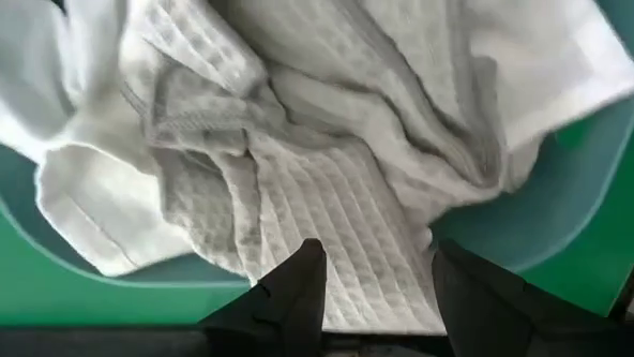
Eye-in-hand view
1. For this frame, decide whether the end effector is aligned with the light grey waffle towel near x=320, y=204 to within 4 centimetres.
[A] No [B] Yes
B
2. After going 10 centimetres forward, am I still short of the light grey waffle towel near x=320, y=204?
[A] No [B] Yes
A
